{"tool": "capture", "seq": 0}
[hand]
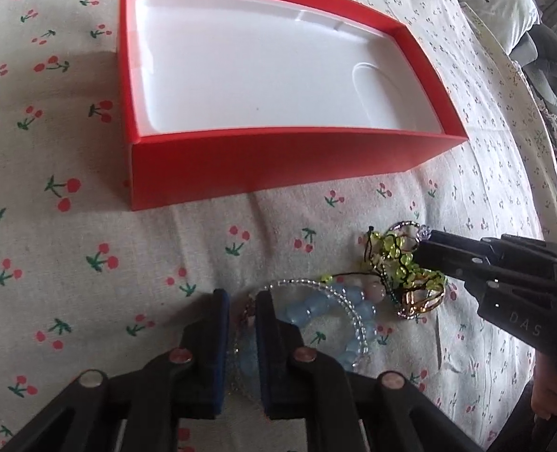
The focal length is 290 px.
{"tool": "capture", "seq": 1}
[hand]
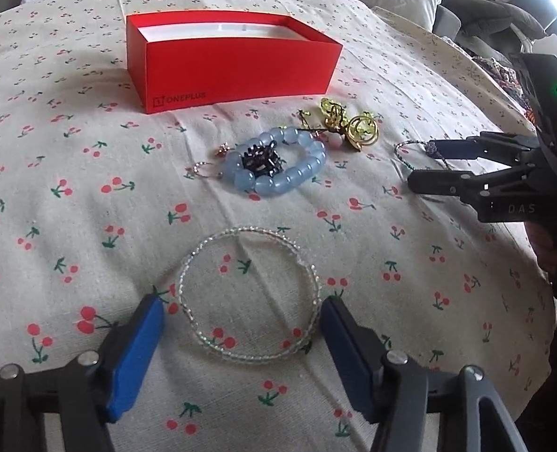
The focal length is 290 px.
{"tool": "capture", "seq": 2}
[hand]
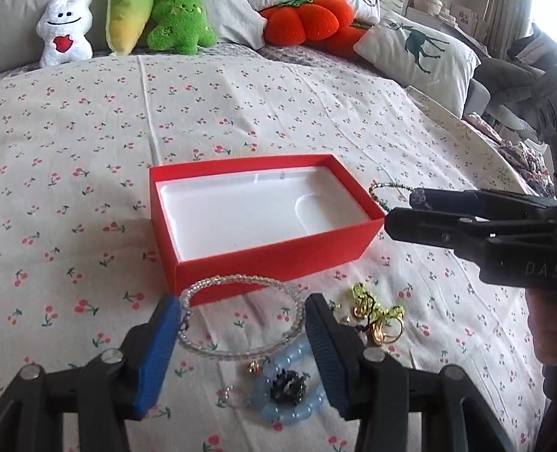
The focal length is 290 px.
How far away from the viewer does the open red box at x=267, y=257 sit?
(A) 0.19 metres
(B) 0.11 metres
A
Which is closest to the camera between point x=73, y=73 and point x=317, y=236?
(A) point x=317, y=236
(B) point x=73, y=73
A
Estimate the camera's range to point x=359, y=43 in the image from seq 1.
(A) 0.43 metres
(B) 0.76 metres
A
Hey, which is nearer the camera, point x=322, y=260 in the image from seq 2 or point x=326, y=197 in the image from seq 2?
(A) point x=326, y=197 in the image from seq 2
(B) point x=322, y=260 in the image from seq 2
B
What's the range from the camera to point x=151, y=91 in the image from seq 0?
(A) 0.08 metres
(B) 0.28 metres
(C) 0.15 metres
A
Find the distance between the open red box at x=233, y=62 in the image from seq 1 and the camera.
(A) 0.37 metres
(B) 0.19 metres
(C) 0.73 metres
B
